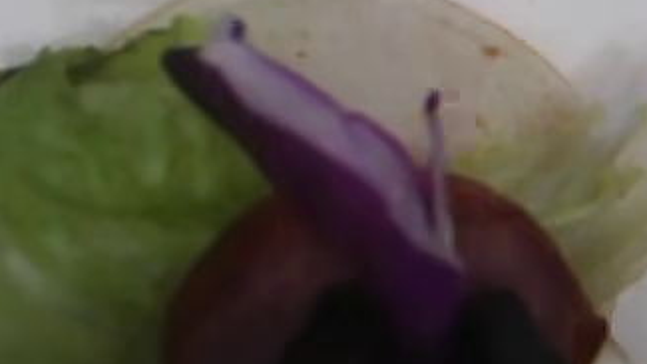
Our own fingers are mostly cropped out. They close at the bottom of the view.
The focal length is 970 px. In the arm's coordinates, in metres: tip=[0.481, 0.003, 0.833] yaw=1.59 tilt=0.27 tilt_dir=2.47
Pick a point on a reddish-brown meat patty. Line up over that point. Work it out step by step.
Reddish-brown meat patty: at (241, 303)
Spot straight below the gripper: (422, 362)
Gap right in the picture ~ -0.022 m
Gap up in the picture ~ 0.008 m
Picture right, in the arm's axes = (cos(yaw), sin(yaw)) = (cos(1.59), sin(1.59)) = (-0.019, 1.000)
Picture up, in the arm's axes = (-sin(yaw), cos(yaw)) = (-1.000, -0.019)
Move = gap right * picture right + gap up * picture up = -0.022 * (-0.019, 1.000) + 0.008 * (-1.000, -0.019) = (-0.008, -0.022) m
Target = tip + move = (0.481, 0.003) + (-0.008, -0.022) = (0.473, -0.019) m
Distance to move = sqrt((-0.008)**2 + (-0.022)**2) = 0.023 m
Lined up already (within 0.02 m)? 0.023 >= 0.02, so no
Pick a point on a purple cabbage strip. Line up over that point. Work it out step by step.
Purple cabbage strip: at (343, 164)
Spot straight below the gripper: (422, 362)
Gap right in the picture ~ -0.009 m
Gap up in the picture ~ 0.027 m
Picture right, in the arm's axes = (cos(yaw), sin(yaw)) = (cos(1.59), sin(1.59)) = (-0.019, 1.000)
Picture up, in the arm's axes = (-sin(yaw), cos(yaw)) = (-1.000, -0.019)
Move = gap right * picture right + gap up * picture up = -0.009 * (-0.019, 1.000) + 0.027 * (-1.000, -0.019) = (-0.027, -0.010) m
Target = tip + move = (0.481, 0.003) + (-0.027, -0.010) = (0.454, -0.007) m
Distance to move = sqrt((-0.027)**2 + (-0.010)**2) = 0.029 m
Lined up already (within 0.02 m)? 0.029 >= 0.02, so no
